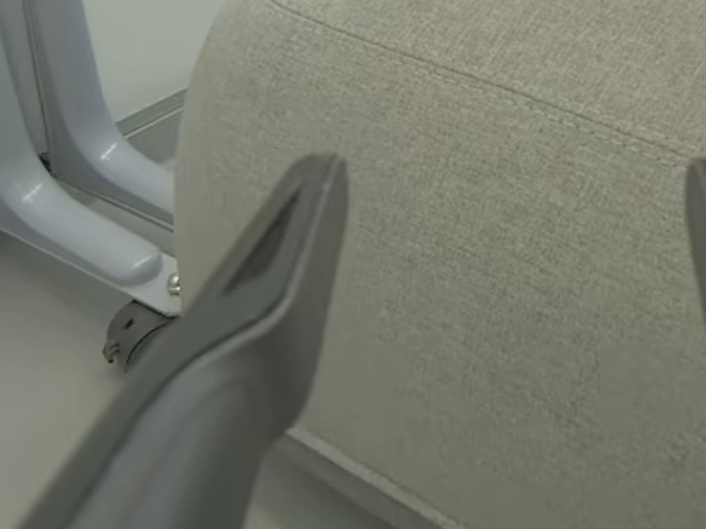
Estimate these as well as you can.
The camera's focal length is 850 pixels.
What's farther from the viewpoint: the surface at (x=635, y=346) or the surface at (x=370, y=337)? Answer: The surface at (x=370, y=337).
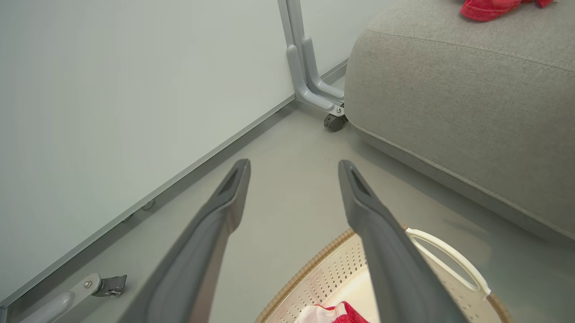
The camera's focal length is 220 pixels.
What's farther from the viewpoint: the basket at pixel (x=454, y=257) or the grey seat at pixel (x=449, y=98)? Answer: The grey seat.
